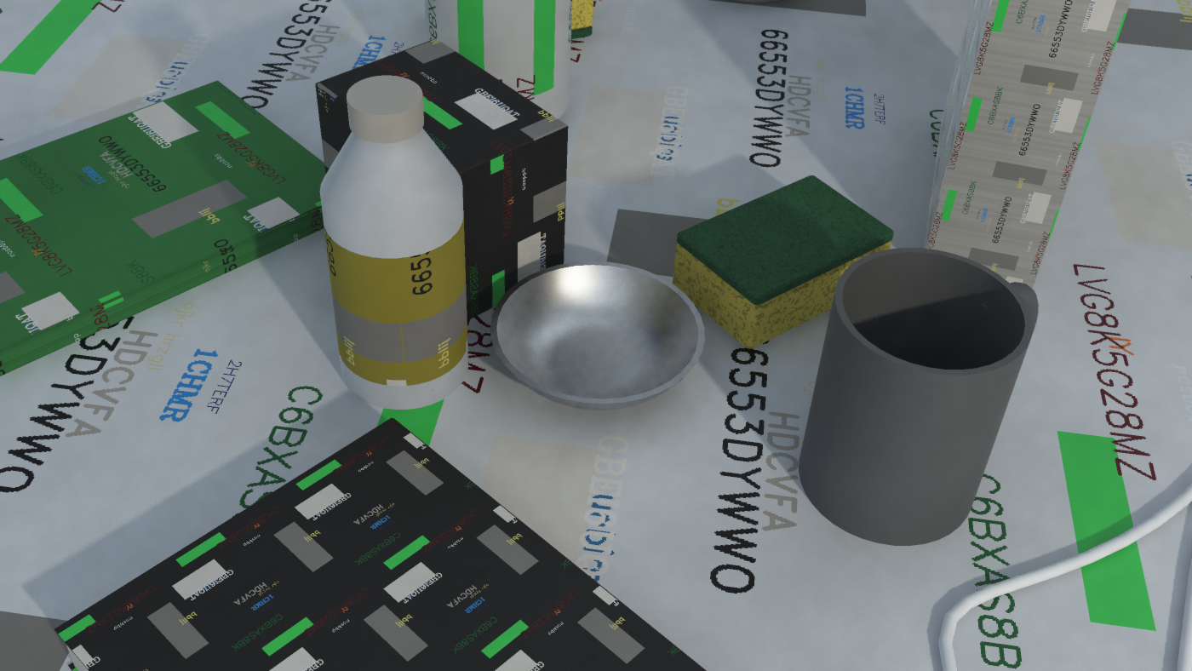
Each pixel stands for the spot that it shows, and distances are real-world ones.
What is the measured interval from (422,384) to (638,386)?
10.0cm

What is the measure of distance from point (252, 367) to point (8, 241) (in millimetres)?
151

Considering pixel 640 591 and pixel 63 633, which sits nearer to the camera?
pixel 63 633

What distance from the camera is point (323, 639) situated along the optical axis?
18.70 inches

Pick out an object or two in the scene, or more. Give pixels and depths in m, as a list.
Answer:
- bowl [597,335]: 0.635 m
- bottle [396,251]: 0.537 m

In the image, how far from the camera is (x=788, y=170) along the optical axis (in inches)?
29.69

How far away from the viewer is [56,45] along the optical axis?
0.825 metres

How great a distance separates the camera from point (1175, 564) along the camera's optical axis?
548mm

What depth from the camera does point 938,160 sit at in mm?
736

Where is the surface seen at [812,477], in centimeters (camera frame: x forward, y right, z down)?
(55.8, 9.2, 6.0)

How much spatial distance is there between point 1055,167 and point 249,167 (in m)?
0.416

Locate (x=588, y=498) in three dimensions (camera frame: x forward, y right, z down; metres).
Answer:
(0.562, -0.003, 0.070)

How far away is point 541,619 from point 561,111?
1.228ft

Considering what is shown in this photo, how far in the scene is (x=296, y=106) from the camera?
78.3 centimetres

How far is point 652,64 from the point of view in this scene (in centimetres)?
83.8

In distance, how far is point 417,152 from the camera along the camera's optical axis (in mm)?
529

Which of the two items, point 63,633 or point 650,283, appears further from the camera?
point 650,283

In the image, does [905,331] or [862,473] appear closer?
[862,473]
